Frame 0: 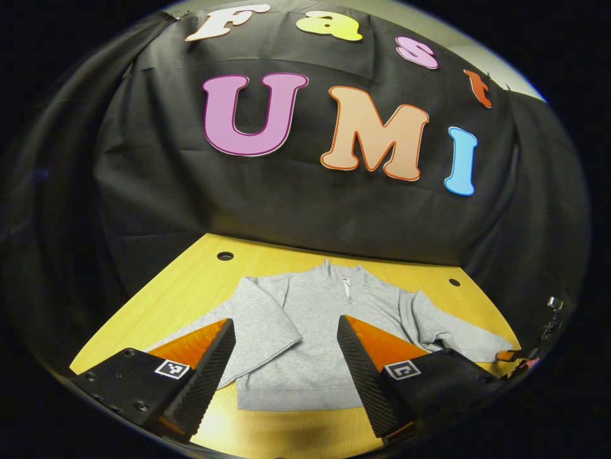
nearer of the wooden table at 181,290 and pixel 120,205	wooden table at 181,290
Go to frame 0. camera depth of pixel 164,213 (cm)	59.0
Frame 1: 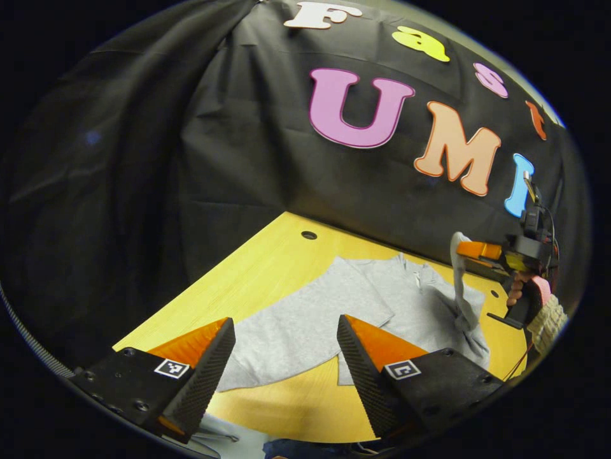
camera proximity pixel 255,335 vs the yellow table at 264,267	pixel 255,335
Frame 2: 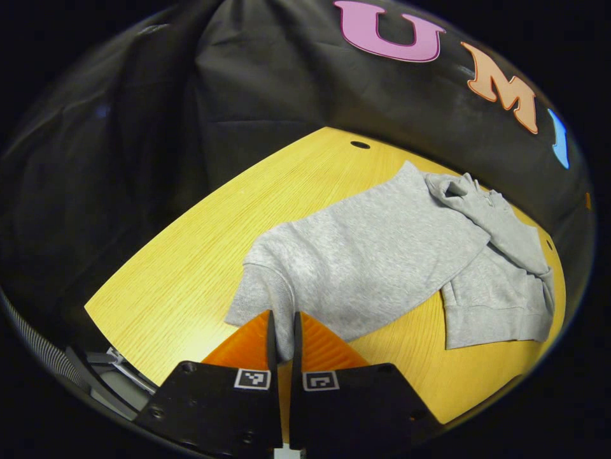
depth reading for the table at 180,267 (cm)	16.3
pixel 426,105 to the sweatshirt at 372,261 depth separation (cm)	21.1
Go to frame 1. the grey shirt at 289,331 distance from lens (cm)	30.9
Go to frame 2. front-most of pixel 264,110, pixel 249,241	pixel 249,241
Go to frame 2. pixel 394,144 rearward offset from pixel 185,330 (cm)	42.5
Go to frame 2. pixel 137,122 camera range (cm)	28.6
